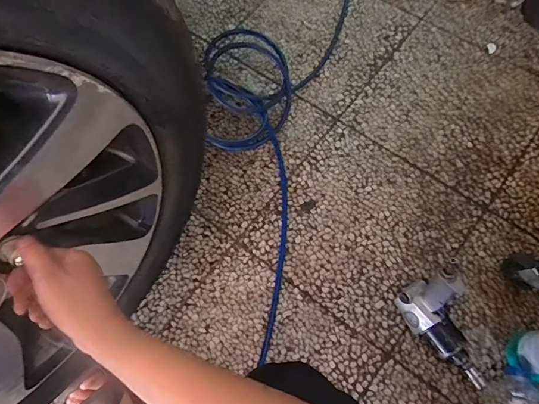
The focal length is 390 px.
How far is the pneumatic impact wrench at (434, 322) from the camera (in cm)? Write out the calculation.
Opposite edges: (419, 279), (482, 389)
Physical size across the line of sight ≈ 22.8 cm
Apparent size = √((482 - 419)² + (389 - 279)²) = 127 px
Depth = focal length · physical size / apparent size = 390 · 22.8 / 127 = 70.0 cm
